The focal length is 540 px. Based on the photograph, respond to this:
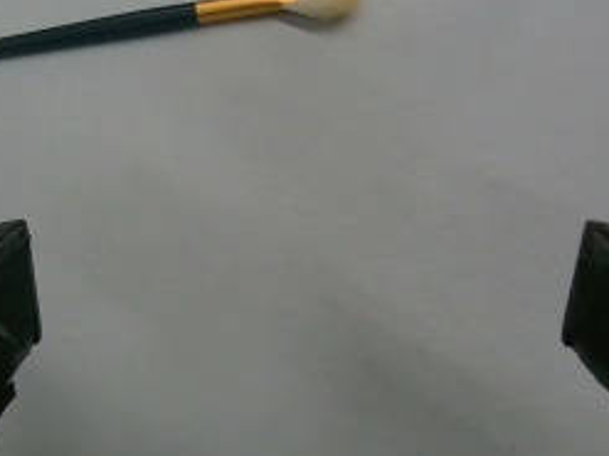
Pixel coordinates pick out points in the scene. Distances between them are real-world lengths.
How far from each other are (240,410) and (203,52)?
118mm

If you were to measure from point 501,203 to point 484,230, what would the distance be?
1.0cm

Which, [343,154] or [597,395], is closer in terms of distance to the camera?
[597,395]

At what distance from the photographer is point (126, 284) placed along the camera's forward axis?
154 millimetres

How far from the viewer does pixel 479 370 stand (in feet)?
0.48

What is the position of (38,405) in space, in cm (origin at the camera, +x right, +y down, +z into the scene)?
(-7.4, 4.9, 14.2)

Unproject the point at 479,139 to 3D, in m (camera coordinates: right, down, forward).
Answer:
(0.054, -0.028, 0.172)

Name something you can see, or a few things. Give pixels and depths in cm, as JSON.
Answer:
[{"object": "brush", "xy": [134, 23], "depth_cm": 18.2}]

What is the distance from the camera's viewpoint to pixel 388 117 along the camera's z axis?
0.573 ft

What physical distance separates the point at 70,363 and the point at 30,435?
0.02m

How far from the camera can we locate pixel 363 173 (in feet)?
0.55

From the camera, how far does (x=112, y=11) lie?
7.50 inches

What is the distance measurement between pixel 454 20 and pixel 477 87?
28 millimetres

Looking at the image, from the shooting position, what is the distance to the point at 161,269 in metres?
0.16

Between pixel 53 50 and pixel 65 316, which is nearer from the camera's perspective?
pixel 65 316

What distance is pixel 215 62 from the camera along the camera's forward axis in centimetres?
18.2

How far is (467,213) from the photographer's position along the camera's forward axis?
16.3cm

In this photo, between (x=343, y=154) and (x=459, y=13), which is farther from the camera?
(x=459, y=13)
